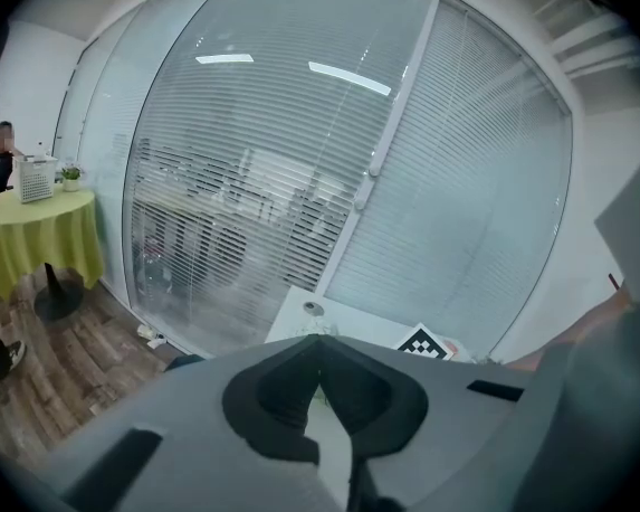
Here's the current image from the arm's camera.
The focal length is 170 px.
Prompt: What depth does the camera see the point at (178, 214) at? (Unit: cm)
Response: 54.3

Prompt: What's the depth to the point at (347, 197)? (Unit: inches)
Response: 19.3

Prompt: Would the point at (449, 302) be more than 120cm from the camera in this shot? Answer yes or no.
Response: no

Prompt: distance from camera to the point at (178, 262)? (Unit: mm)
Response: 613

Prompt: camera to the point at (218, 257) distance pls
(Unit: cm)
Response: 58.7

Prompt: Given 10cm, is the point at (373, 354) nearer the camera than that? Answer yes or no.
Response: yes

